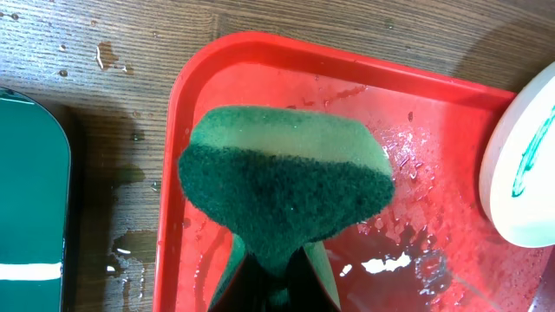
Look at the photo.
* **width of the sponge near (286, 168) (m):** 0.046
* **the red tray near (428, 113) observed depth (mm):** 213
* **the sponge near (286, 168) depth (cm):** 6.9
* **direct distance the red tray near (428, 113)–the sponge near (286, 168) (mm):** 186
